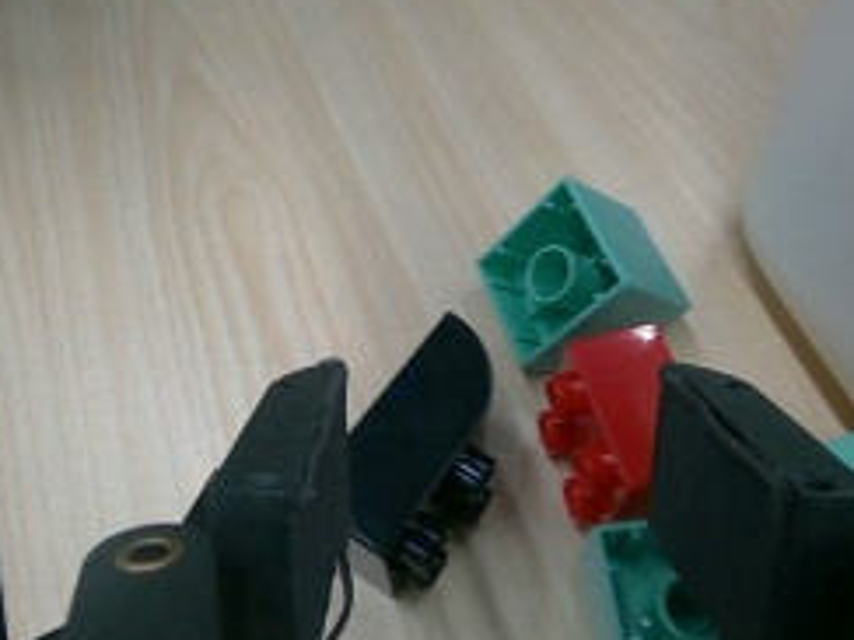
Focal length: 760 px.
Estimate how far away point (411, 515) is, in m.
0.13
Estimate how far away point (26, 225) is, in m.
0.20
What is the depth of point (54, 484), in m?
0.17
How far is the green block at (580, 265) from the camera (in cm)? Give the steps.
Real size ≈ 3.9 cm
Edge pixels: (494, 306), (646, 235)
Size in pixels = sqrt((646 - 494)^2 + (306 - 235)^2) = 168 px
Depth = focal length * real size / size in pixels = 760 * 3.9 / 168 = 17.6 cm
